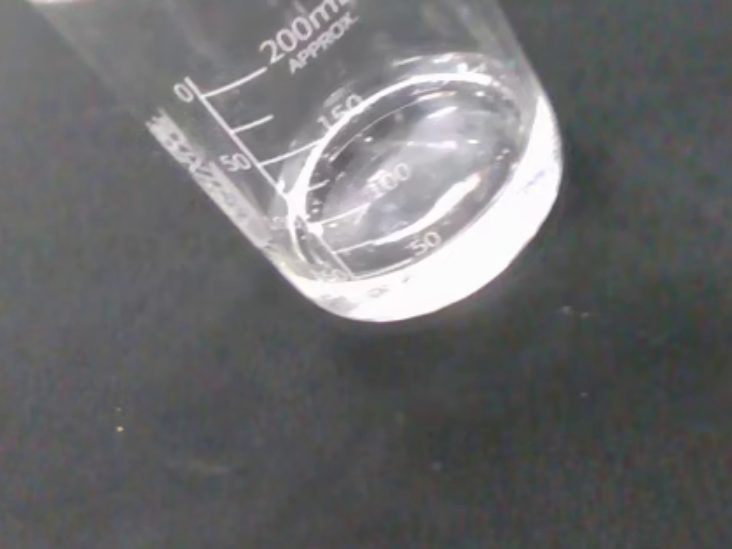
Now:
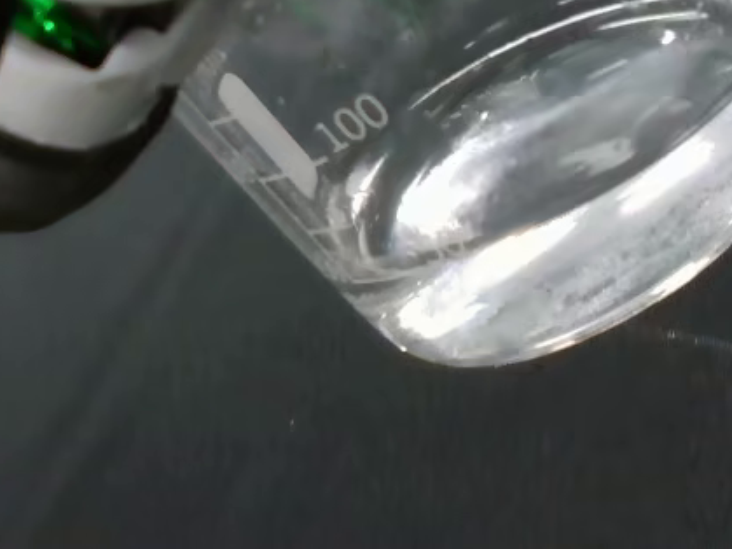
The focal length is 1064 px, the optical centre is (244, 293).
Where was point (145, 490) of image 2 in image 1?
out of view
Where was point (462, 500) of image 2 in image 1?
[106, 317]
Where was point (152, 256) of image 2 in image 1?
out of view
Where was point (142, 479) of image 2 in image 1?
out of view
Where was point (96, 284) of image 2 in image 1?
out of view
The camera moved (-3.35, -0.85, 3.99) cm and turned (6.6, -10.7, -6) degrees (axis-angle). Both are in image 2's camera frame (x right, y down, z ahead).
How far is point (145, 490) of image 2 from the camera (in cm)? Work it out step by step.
Same point in image 1: out of view, so can't triangulate
Depth ≈ 30.7 cm
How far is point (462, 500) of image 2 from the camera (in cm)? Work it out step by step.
Same point in image 1: (106, 317)
Lens distortion: small
Without the rotation = (106, 317) rotated by (-6.6, 10.7, 6) degrees = (297, 436)
Disparity in x = 297 − 462 = -165 px
Pixels from centre = 297 − 244 = 53 px
Depth = (focal length × move right − pixels from centre × move ahead) / disparity = (1064 × (-3.35) − 53 × 3.99) / (-165) = (-3564.4 − 211.47) / (-165) = -3775.87 / (-165) = 22.9 cm
